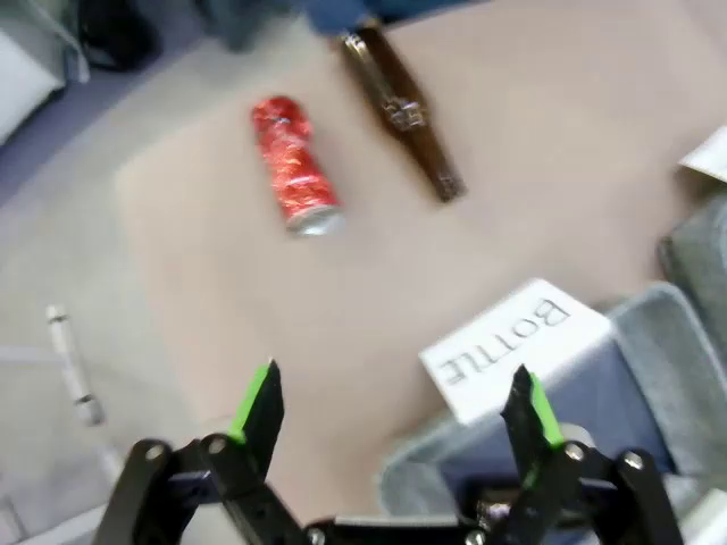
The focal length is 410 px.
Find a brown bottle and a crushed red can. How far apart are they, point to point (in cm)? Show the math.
Brown bottle: pixel (392, 91), depth ≈ 35.0 cm
Crushed red can: pixel (303, 190), depth ≈ 34.2 cm
Gap across the image ≈ 12.3 cm
Depth gap = 35.0 - 34.2 = 0.8 cm
Straight-line distance = √(gap across the image² + depth gap²) = √(12.3² + 0.8²) = 12.3 cm
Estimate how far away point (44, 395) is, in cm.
132.6
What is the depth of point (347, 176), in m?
0.39
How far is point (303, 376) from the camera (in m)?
0.36
